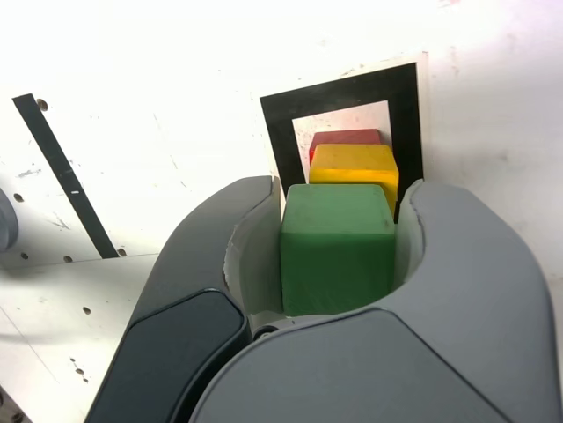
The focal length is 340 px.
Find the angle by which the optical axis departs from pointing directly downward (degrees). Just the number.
30
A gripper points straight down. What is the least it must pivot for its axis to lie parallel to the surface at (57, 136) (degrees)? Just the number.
90
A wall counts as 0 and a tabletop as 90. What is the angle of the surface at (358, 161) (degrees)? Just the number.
1
